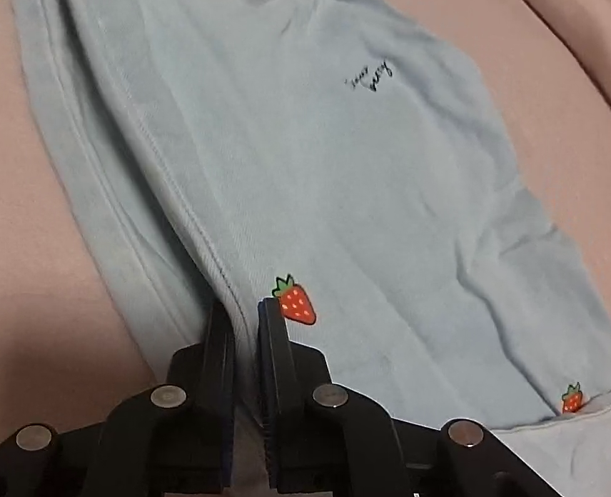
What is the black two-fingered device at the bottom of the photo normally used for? It is a gripper, used for grasping and moving objects.
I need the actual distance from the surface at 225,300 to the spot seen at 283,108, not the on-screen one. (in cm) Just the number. 8.3
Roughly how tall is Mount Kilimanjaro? About 5,895 metres
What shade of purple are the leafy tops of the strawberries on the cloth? The leafy tops aren't purple; they are green.
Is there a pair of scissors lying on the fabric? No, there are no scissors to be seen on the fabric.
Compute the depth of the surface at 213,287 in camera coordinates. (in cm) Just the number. 11.3
